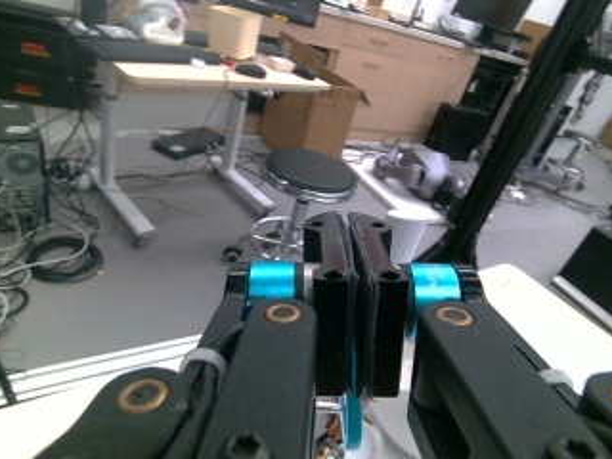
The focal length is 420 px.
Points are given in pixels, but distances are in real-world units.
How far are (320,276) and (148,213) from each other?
1736 millimetres

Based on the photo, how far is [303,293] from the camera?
8.6cm

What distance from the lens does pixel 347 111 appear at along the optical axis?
225.8 centimetres

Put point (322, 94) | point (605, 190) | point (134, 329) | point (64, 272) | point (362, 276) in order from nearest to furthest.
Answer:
1. point (362, 276)
2. point (134, 329)
3. point (64, 272)
4. point (322, 94)
5. point (605, 190)

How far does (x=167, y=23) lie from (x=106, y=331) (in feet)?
3.471

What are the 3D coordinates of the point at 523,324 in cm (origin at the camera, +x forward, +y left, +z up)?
(61.1, -32.1, -14.0)

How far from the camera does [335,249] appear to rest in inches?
3.67

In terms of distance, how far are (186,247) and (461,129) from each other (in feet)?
8.175

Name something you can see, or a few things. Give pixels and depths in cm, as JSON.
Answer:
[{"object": "round black stool", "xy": [314, 176], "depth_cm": 132.1}]

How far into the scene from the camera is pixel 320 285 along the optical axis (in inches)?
3.25

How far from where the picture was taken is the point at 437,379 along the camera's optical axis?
6.6 cm

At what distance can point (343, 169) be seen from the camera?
4.687 feet

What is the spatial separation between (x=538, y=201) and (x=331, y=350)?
11.321ft

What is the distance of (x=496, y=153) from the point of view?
1.342m

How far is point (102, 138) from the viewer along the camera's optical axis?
1.560m

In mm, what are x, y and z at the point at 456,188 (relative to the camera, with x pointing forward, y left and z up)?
(2337, -845, 232)

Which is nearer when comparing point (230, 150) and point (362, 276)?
point (362, 276)

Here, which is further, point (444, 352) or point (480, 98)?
point (480, 98)
